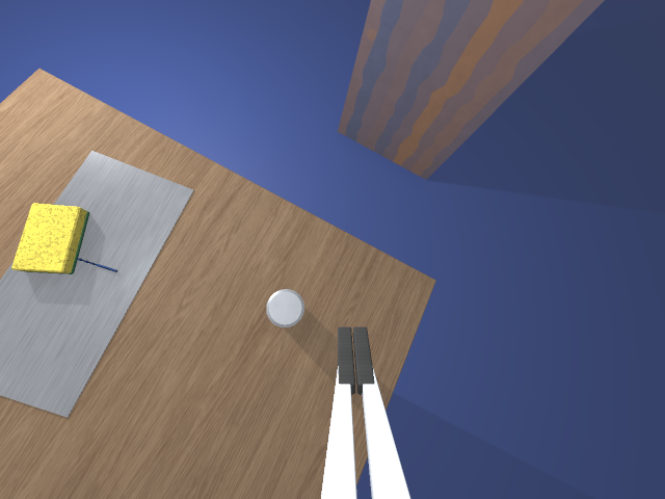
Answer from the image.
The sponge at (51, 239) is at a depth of 0.46 m.
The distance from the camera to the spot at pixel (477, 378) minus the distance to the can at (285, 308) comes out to 0.94 m.
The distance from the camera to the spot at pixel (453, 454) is 1.23 m.
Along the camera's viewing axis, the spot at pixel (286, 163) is 1.45 m out.
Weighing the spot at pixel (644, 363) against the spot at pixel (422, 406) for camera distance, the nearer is the spot at pixel (422, 406).
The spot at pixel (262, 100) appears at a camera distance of 1.51 m.
